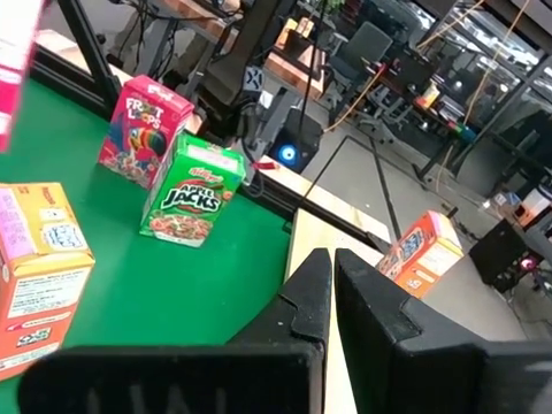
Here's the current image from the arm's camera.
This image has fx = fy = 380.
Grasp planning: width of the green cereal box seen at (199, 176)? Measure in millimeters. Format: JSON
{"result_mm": 77}
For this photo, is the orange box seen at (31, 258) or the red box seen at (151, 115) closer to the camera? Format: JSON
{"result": "orange box"}
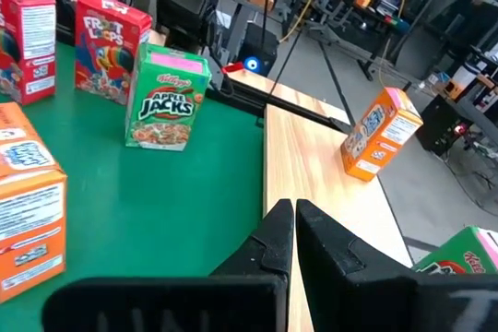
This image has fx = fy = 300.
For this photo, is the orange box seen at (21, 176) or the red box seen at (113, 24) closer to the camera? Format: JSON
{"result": "orange box"}
